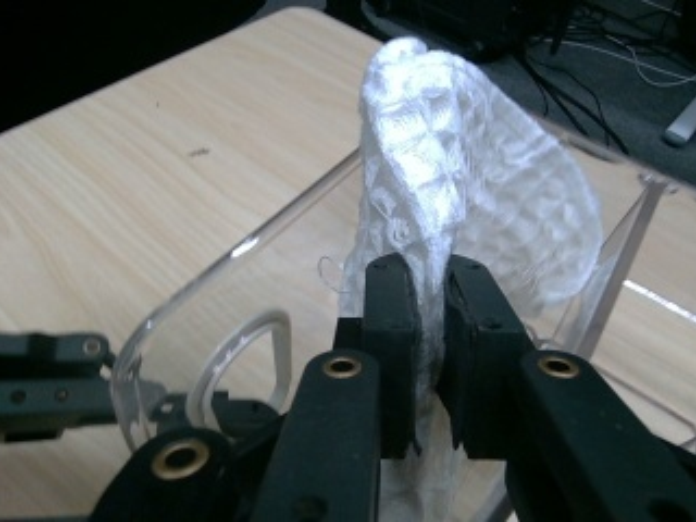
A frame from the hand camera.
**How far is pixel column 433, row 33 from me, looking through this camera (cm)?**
159.3 cm

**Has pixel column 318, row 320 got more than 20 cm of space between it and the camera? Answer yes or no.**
yes

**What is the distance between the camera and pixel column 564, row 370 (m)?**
0.067 m

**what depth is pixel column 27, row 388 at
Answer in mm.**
139 mm

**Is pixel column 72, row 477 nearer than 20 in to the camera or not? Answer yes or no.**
yes

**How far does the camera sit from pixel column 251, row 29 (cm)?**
45.6 cm

